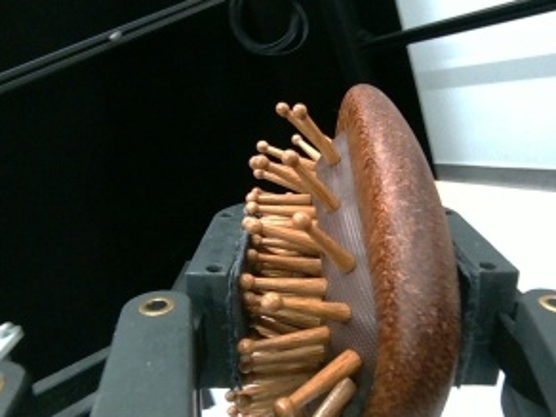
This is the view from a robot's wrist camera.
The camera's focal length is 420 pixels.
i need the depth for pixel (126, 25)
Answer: The photo places pixel (126, 25) at a depth of 109.7 centimetres.
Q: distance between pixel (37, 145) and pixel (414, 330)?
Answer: The straight-line distance between pixel (37, 145) and pixel (414, 330) is 120.7 centimetres.
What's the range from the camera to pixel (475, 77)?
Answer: Pixel (475, 77) is at a depth of 141.8 centimetres.
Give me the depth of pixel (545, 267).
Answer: The photo places pixel (545, 267) at a depth of 36.1 centimetres.
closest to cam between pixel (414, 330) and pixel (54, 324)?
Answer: Looking at pixel (414, 330) and pixel (54, 324), the camera sits closer to pixel (414, 330).
